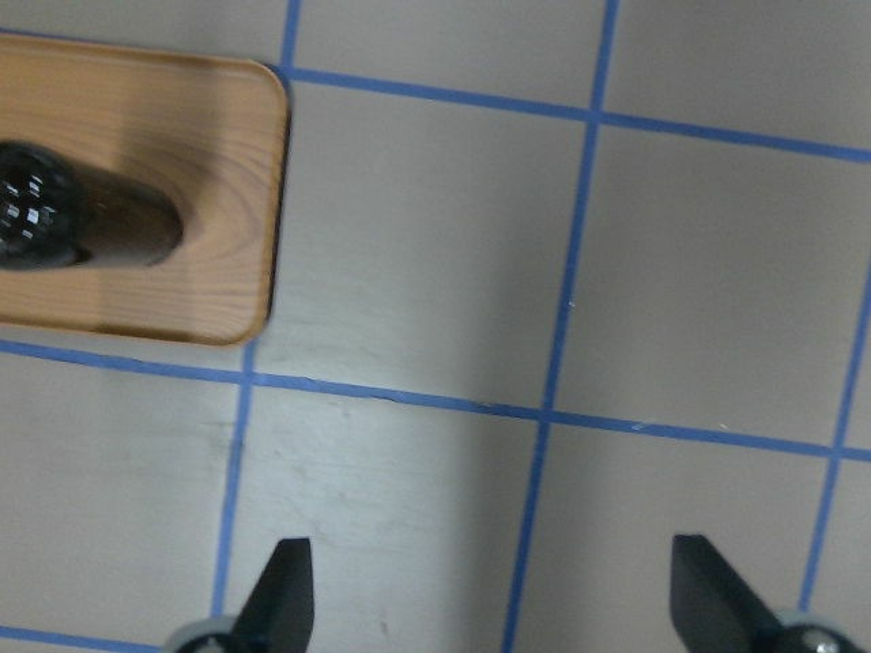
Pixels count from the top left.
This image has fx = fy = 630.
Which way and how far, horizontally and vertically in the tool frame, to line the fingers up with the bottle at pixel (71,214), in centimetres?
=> left: 20.9 centimetres, then up: 10.0 centimetres
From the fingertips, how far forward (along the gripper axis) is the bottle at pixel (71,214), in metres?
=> 0.186 metres
